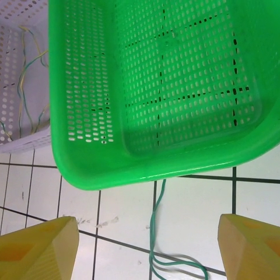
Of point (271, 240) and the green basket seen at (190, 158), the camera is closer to point (271, 240).
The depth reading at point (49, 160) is 44.6 centimeters.
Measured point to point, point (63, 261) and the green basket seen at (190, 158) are 12.3 centimeters apart.
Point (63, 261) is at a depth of 8.0 centimeters.
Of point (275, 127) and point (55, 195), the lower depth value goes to point (275, 127).
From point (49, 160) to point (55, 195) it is 6.8 centimeters.
